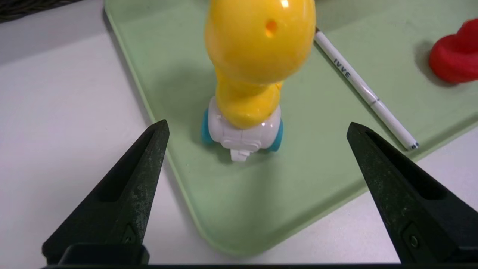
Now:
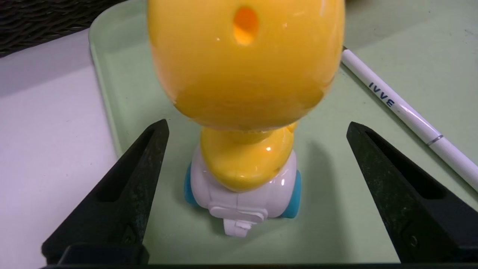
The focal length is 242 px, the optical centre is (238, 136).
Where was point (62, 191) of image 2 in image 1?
[99, 135]
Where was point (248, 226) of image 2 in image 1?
[248, 154]
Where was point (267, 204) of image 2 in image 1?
[261, 138]
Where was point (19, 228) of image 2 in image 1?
[70, 162]
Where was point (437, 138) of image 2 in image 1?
[375, 100]
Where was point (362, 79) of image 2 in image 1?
[329, 56]
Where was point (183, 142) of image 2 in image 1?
[193, 99]
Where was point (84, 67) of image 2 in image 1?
[100, 33]
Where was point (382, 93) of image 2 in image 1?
[342, 67]
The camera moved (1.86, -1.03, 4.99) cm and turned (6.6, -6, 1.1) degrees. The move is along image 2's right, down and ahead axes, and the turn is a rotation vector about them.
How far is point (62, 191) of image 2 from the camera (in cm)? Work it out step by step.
In image 1: (99, 135)
Lens distortion: small
Without the rotation = (99, 135) rotated by (-6.6, 6, -1.1) degrees = (130, 165)
Parallax in x = 130 - 62 = 68 px
Pixels from centre = 130 - 238 = -108 px
Depth = (focal length × move right - pixels from centre × move ahead) / parallax = (242 × 1.86 - (-108) × 4.99) / 68 = (450.12 - (-538.92)) / 68 = 989.04 / 68 = 14.5 cm
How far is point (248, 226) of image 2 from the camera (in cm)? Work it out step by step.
In image 1: (248, 154)
Lens distortion: small
Without the rotation = (248, 154) rotated by (-6.6, 6, -1.1) degrees = (275, 182)
Parallax in y = 182 - 226 = -44 px
Pixels from centre = 182 - 136 = 46 px
Depth = (focal length × move down - pixels from centre × move ahead) / parallax = (242 × (-1.03) - 46 × 4.99) / (-44) = (-249.26 - 229.54) / (-44) = -478.8 / (-44) = 10.9 cm
